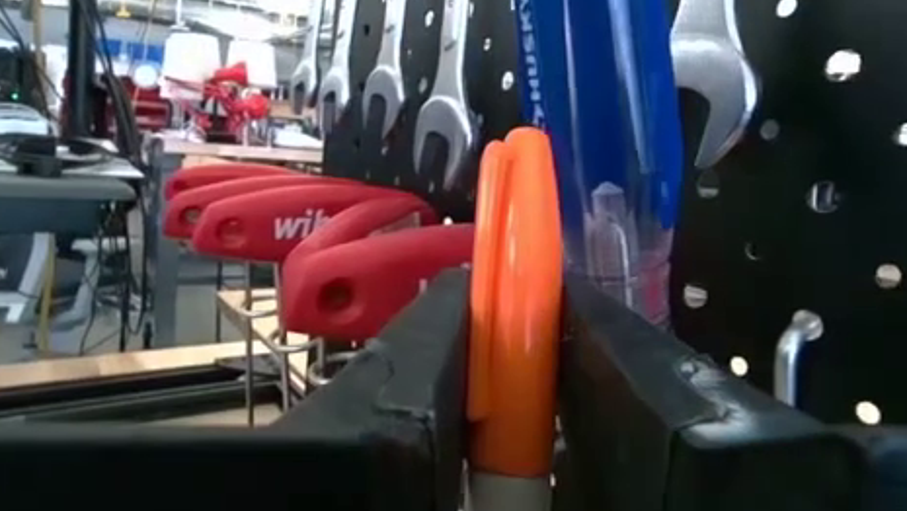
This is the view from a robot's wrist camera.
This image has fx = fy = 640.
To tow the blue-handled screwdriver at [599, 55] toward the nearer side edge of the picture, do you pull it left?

no

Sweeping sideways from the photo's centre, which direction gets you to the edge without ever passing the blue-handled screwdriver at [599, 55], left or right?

left

